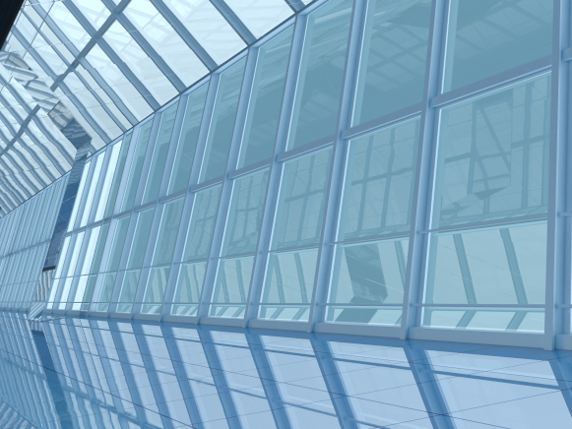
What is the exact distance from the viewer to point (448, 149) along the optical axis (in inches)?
1680

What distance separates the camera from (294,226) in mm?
34465

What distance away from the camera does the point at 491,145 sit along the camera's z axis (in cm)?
4463

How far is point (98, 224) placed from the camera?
71.7ft

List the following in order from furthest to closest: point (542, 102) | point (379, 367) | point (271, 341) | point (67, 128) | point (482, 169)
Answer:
point (542, 102), point (482, 169), point (67, 128), point (271, 341), point (379, 367)

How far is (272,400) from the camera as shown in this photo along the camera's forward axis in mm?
5591

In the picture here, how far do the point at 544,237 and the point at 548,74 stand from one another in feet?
30.7

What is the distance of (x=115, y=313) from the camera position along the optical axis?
18.9m

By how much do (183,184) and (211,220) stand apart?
7.62 feet

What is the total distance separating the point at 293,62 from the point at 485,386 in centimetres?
814

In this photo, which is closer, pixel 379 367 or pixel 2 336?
pixel 379 367

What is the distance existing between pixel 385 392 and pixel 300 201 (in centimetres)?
2952

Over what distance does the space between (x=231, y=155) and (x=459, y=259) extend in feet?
95.1

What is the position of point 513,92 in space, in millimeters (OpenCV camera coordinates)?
(12604, -6583, 46336)

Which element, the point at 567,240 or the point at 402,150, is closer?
the point at 567,240

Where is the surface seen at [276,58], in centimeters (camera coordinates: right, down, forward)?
(-45, -703, 3820)

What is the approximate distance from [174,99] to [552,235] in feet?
43.0

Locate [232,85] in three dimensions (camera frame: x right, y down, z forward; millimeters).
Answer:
(-2352, -5580, 36817)

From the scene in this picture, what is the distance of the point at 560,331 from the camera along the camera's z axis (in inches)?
263

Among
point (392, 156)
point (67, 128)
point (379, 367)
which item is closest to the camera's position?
point (379, 367)

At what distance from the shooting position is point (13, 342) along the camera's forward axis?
13816mm

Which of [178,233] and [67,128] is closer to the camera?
[178,233]

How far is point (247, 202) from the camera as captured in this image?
3334cm
